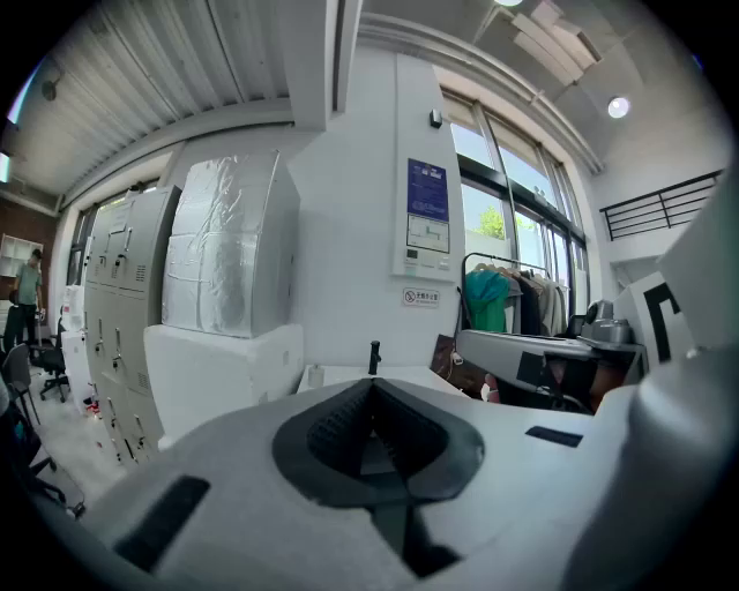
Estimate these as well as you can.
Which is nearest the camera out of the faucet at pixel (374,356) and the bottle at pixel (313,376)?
I'd say the bottle.
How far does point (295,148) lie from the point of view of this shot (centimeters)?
About 91.8 cm from the camera.
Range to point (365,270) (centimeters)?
Looks like 97.3 cm.
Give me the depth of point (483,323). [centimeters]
It's about 101.7 cm away.
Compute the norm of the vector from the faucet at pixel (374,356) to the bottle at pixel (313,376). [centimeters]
roughly 32.2 cm
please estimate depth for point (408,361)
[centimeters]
Close to 99.9 cm.
